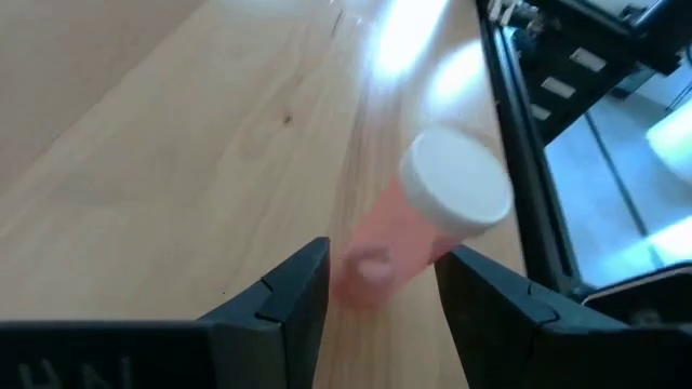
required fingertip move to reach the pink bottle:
1.0 centimeters to the right, then 3.0 centimeters up, then 2.9 centimeters back.
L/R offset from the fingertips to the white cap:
1.2 centimeters to the right.
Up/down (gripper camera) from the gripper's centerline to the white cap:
Up.
